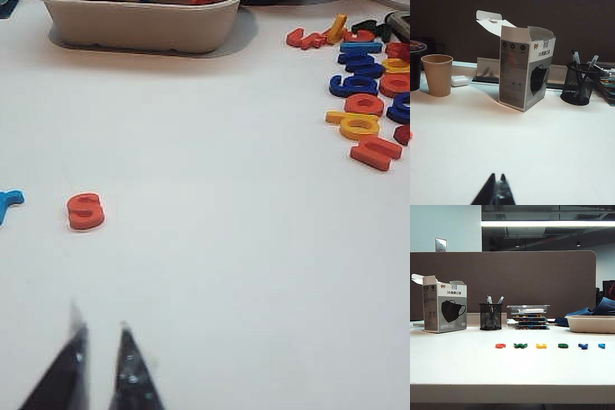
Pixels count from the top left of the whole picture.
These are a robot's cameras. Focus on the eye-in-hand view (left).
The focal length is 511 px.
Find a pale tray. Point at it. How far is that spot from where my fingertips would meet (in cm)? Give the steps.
Where the fingertips would meet: at (101, 337), depth ≈ 9.6 cm
Pale tray: at (143, 4), depth ≈ 40.6 cm
Ahead = object depth - fingertip depth = 40.6 - 9.6 = 31.0 cm
Right of the fingertips ≈ 0.4 cm
Down from the fingertips ≈ -14.3 cm
Total distance = √(ahead² + right² + down²) = √(31.0² + 0.4² + (-14.3)²) = 34.1 cm
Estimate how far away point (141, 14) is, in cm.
41.2
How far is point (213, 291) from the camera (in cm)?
24.4
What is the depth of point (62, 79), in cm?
41.7
